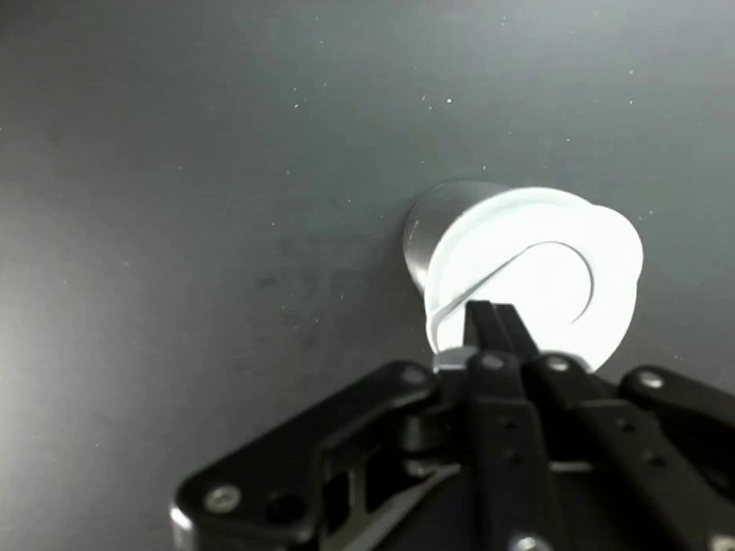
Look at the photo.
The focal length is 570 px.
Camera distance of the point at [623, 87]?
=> roughly 44.4 centimetres
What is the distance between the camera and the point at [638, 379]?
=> roughly 11.9 centimetres
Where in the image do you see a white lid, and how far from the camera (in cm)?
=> [551, 282], 22.7 centimetres
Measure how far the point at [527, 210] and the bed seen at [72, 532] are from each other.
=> not in frame
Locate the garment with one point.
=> not in frame
